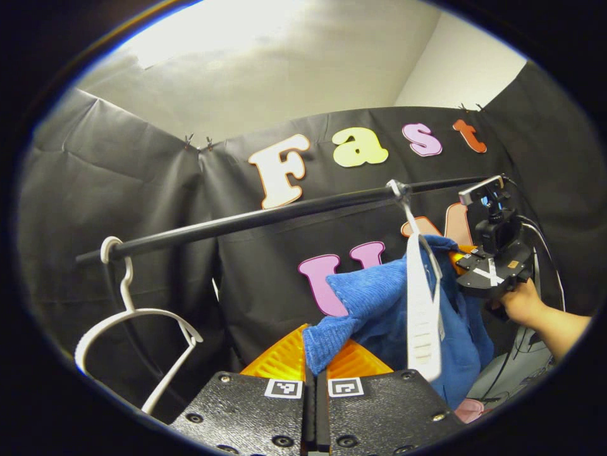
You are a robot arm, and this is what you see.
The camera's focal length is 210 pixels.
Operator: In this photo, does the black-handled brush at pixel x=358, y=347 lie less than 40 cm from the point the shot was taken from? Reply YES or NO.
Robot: Black-handled brush not visible
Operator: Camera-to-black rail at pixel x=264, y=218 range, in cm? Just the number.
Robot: 19.0
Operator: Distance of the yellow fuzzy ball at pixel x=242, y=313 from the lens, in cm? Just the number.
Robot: Not in view
